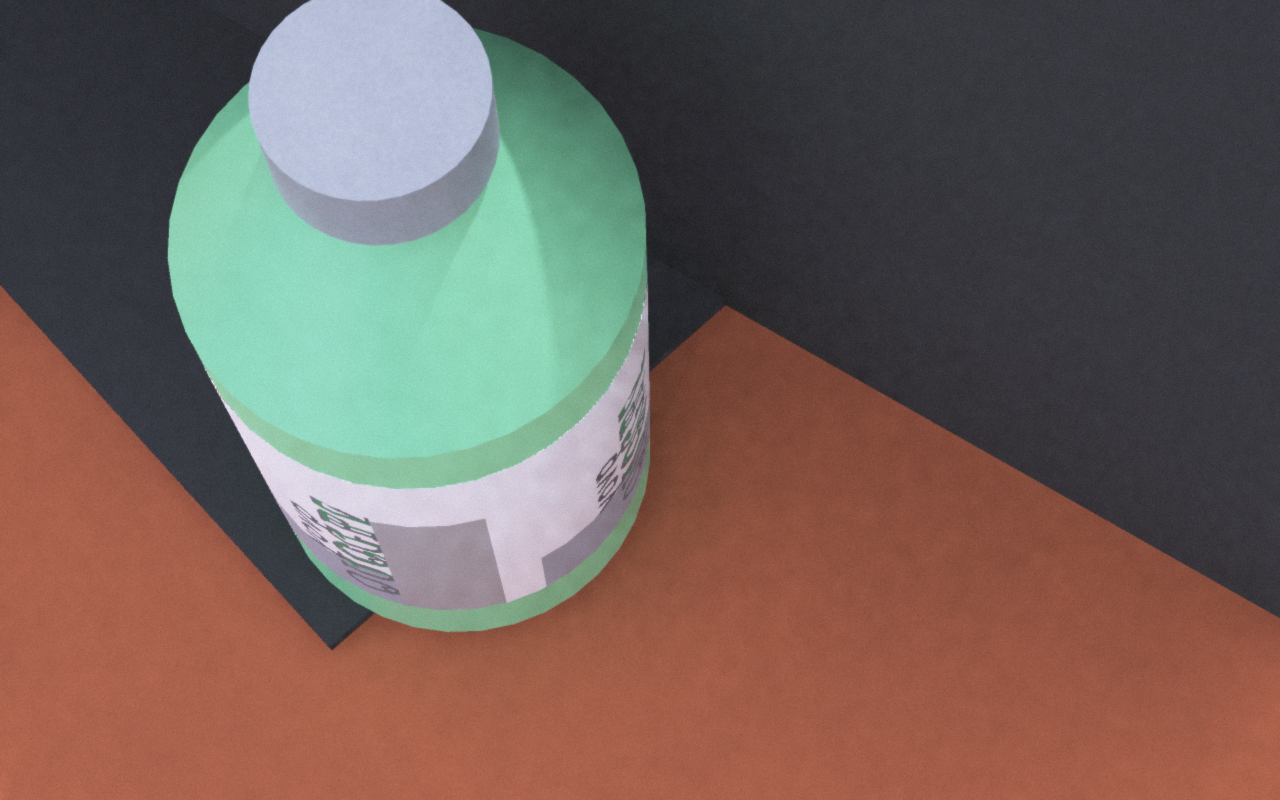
**Question:** Depth to pixel (141, 539), please. I need it in cm. Round it. Use a full sentence.
**Answer:** The depth of pixel (141, 539) is 39 cm.

**Question:** How far is pixel (975, 399) from me, looking through this camera, in cm? Round it. Use a full sentence.
**Answer:** Pixel (975, 399) has a depth from the camera of 38 cm.

**Question:** Depth comparison between pixel (95, 441) and the bottle at pixel (424, 308): which is farther? Use a full sentence.
**Answer:** Of the pair pixel (95, 441) and the bottle at pixel (424, 308), the one farther out is pixel (95, 441).

**Question:** Pixel (783, 328) is how far from the camera, in cm? Round it. Use a full sentence.
**Answer:** Pixel (783, 328) has a depth from the camera of 40 cm.

